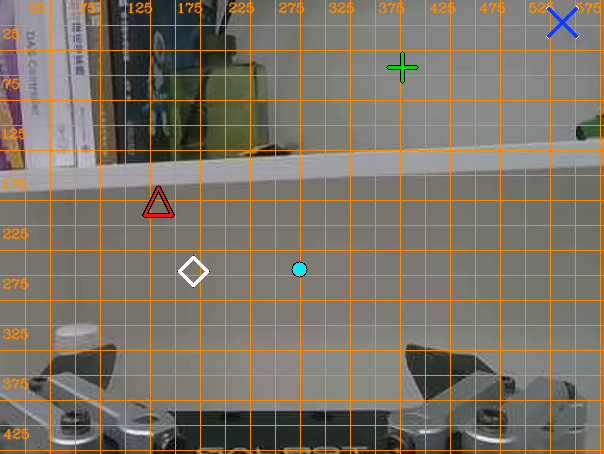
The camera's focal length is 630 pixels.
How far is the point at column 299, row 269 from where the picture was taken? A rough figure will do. 720 millimeters.
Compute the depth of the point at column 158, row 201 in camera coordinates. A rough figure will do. 722 millimeters.
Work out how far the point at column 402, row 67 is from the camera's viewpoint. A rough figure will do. 687 millimeters.
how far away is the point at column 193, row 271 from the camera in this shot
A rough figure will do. 729 millimeters.
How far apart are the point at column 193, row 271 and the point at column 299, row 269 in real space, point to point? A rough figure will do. 125 millimeters.
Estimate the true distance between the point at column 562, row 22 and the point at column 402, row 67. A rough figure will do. 164 millimeters.
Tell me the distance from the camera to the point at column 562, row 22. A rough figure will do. 669 millimeters.
